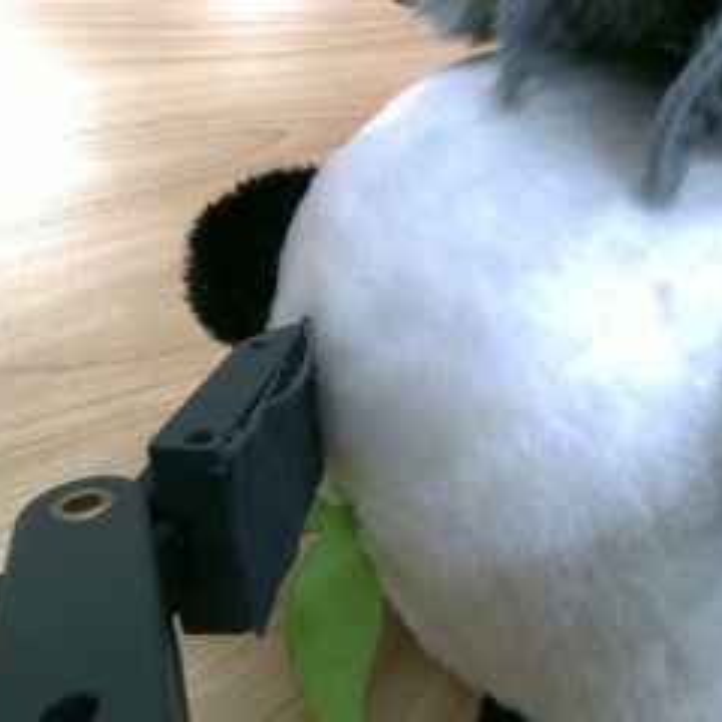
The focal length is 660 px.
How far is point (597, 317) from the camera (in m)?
0.108
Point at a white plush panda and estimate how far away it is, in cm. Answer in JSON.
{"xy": [536, 308], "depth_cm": 10.8}
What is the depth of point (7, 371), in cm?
14.8
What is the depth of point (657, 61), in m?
0.118
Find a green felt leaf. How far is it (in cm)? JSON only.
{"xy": [335, 603], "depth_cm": 14.0}
